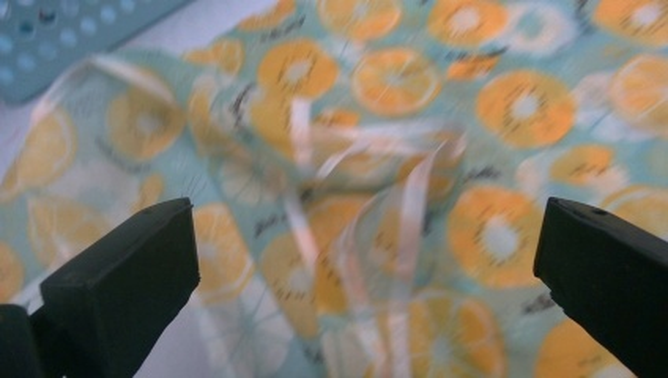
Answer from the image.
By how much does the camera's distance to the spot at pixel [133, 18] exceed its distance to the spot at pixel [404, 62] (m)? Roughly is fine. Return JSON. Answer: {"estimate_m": 0.04}
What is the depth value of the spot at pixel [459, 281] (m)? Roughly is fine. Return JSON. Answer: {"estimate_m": 0.15}
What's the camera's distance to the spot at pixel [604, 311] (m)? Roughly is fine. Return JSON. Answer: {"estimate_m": 0.07}
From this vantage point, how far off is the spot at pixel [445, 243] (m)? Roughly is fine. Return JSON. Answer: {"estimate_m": 0.16}
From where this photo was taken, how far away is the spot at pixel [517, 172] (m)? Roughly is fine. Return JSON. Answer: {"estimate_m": 0.17}
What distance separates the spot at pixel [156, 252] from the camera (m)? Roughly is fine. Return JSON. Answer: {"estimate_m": 0.07}
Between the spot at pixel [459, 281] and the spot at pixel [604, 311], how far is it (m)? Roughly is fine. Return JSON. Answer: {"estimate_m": 0.08}
